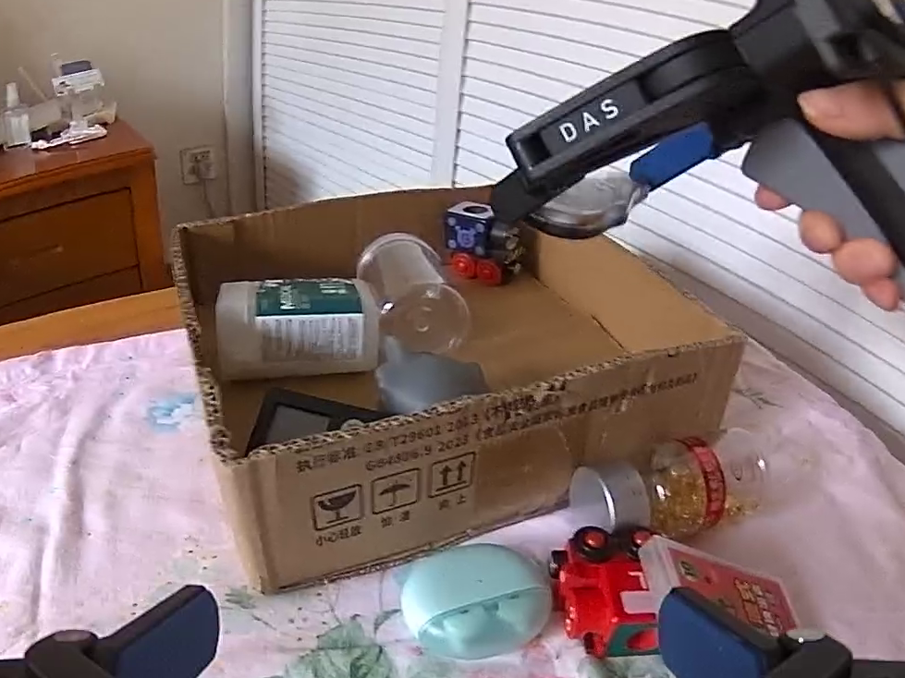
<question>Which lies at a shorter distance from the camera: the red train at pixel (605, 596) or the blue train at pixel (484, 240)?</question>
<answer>The red train.</answer>
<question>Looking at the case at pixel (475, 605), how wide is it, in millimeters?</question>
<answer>61 millimeters.</answer>
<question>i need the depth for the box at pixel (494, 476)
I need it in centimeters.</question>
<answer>29.1 centimeters.</answer>
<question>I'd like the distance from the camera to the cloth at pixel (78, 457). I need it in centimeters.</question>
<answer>33.7 centimeters.</answer>
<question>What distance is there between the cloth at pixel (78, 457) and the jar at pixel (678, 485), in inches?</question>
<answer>12.0 inches.</answer>
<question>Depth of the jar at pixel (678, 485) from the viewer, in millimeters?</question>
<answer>294 millimeters.</answer>
